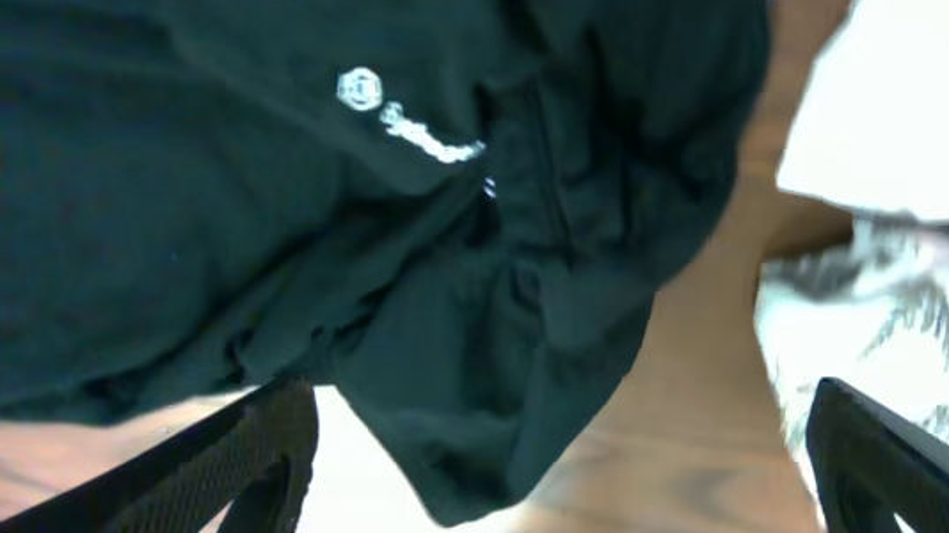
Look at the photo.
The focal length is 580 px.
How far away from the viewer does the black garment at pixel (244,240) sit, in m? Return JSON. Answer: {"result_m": 0.291}
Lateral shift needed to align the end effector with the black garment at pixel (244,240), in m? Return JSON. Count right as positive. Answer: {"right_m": -0.162}
